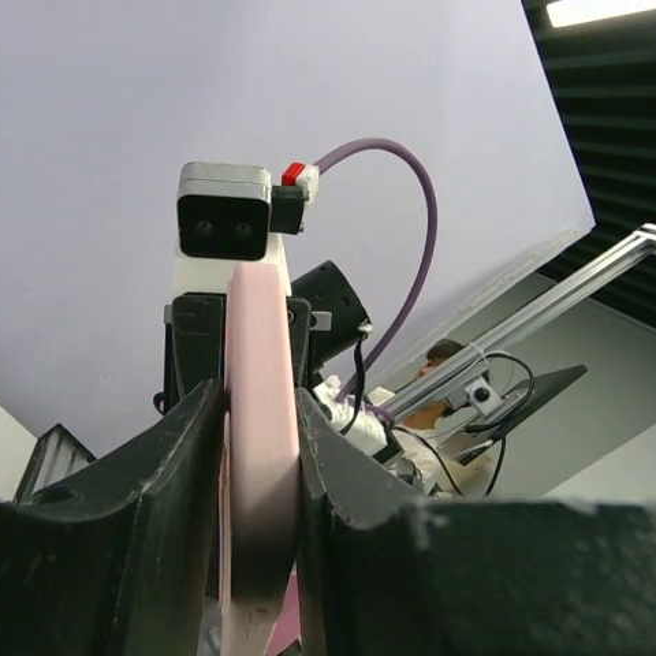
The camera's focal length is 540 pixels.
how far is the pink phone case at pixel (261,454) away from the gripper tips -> 52 mm
